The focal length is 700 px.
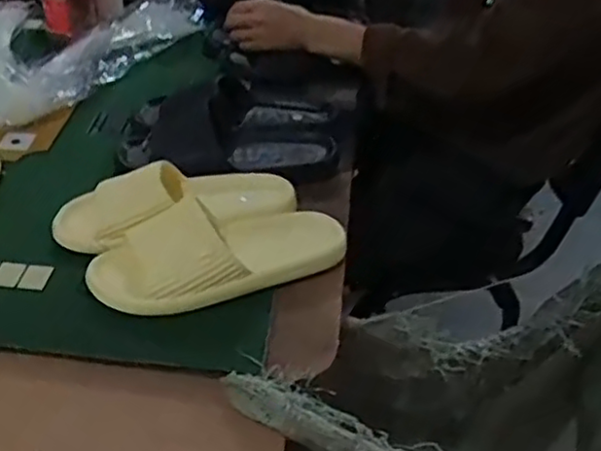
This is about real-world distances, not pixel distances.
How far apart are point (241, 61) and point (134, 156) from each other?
303 millimetres

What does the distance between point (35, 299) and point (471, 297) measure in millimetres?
687

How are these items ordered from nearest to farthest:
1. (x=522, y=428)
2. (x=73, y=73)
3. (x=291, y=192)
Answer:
(x=291, y=192)
(x=522, y=428)
(x=73, y=73)

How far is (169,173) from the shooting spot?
0.775 m

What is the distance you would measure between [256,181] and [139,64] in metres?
0.475

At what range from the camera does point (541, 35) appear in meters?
0.949

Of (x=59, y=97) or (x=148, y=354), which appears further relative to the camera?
(x=59, y=97)

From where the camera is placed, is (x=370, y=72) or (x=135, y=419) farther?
(x=370, y=72)

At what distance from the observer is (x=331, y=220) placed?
0.766 meters

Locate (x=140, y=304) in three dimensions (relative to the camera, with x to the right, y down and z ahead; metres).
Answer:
(-0.155, 0.076, 0.659)

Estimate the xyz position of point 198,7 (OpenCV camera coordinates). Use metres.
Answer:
(-0.177, -0.365, 1.223)

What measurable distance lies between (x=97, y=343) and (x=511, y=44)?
65.0 centimetres

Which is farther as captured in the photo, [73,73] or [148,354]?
[73,73]

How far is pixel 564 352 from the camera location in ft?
2.779

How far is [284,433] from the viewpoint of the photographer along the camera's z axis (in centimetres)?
58.3

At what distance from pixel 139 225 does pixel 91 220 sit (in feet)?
0.221

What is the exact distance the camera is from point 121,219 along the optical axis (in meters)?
0.730

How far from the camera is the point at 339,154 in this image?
91.1 cm

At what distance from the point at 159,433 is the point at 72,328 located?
0.141m

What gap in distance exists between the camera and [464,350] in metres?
0.808

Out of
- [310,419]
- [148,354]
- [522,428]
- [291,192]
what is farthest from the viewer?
[522,428]

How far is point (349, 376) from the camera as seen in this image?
82.0 cm

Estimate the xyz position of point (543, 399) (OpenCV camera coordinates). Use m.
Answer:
(0.297, 0.221, 0.915)
